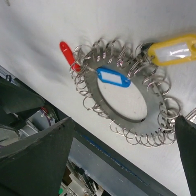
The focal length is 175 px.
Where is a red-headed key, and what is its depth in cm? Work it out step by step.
Position in the image: (66, 52)
Endpoints: (61, 41), (77, 71)
Size in pixels = √((77 − 61)² + (71 − 41)²) = 34 px
True size ≈ 4.6 cm
Distance = focal length × true size ÷ size in pixels = 175 × 4.6 ÷ 34 = 23.7 cm
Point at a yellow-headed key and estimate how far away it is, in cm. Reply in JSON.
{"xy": [176, 49], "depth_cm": 14.2}
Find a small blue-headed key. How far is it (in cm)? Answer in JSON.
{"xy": [114, 78], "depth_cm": 21.2}
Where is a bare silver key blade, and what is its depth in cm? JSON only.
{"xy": [193, 114], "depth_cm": 17.5}
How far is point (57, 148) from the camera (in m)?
0.111
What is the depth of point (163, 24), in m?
0.138
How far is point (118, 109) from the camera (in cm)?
26.5
